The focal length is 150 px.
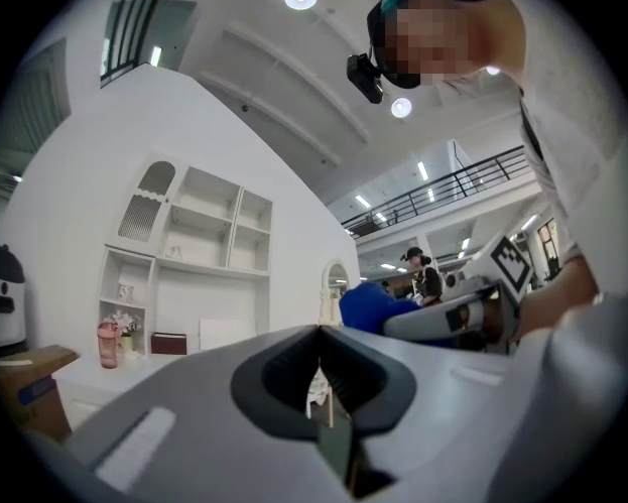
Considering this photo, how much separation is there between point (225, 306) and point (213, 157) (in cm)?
132.6

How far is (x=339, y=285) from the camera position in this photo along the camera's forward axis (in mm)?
1979

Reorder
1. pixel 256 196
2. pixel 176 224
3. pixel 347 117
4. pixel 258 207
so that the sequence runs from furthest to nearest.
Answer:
pixel 347 117
pixel 258 207
pixel 256 196
pixel 176 224

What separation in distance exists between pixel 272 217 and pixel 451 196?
465.6 cm

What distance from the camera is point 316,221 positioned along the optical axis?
196.7cm

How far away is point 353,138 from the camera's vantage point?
13.645 ft

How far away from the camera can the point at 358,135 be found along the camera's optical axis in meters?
4.064

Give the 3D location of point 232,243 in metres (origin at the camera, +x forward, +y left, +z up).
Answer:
(0.904, 0.522, 0.051)

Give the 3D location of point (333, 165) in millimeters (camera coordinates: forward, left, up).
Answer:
(5061, -693, 3122)

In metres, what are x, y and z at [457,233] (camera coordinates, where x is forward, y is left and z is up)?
(3.239, -3.935, 0.493)

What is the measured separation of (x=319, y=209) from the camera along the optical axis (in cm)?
209.0

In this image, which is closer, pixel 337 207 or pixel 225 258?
pixel 225 258

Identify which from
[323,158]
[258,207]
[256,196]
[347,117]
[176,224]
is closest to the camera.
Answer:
[176,224]

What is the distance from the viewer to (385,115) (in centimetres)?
327.5

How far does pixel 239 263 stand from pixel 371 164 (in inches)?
203.10

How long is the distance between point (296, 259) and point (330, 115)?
472.1 centimetres

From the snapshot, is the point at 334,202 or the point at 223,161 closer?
the point at 223,161

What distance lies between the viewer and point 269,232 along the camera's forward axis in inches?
44.36

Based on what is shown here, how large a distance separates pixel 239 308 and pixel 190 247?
0.570 m

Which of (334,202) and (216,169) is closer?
(216,169)

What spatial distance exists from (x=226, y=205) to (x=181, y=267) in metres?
0.638

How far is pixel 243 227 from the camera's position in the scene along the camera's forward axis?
100.6 centimetres

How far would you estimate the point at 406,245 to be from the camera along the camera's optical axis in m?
3.993
